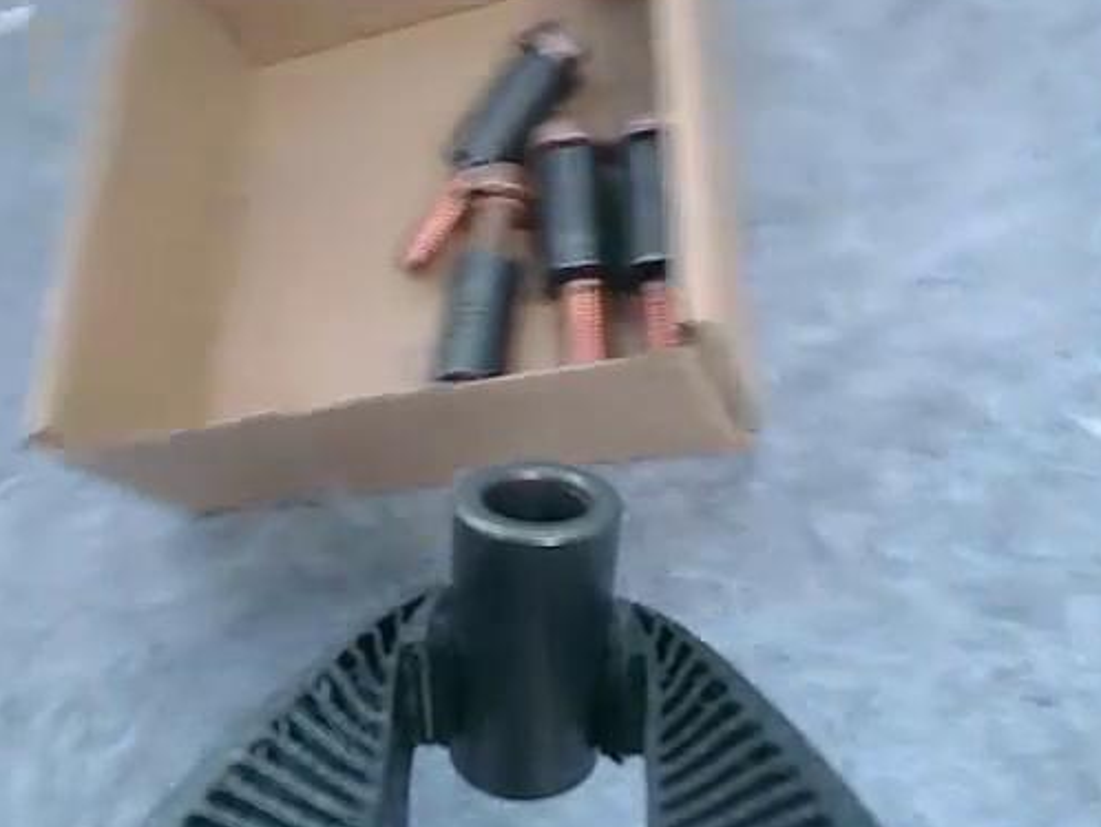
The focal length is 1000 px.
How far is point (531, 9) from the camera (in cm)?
28.3
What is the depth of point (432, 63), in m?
0.288
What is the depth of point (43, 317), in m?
0.308
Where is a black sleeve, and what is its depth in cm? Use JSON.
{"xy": [520, 606], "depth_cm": 10.8}
